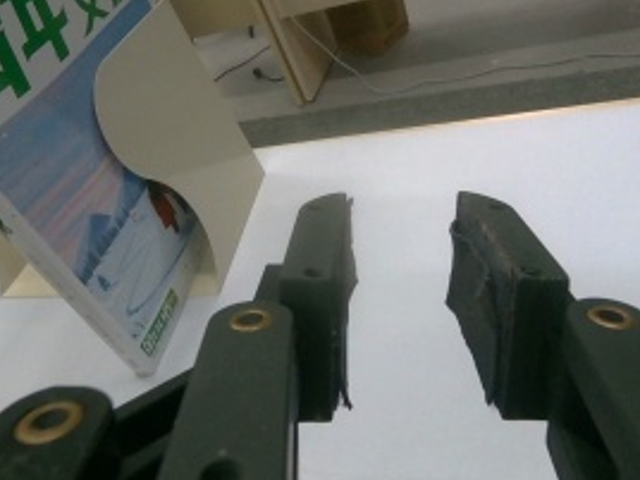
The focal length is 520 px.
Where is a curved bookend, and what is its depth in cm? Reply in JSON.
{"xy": [168, 122], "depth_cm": 34.5}
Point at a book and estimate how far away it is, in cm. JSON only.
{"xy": [3, 1], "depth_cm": 23.2}
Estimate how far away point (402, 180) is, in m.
0.405
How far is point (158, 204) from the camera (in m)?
0.345
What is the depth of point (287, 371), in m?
0.060
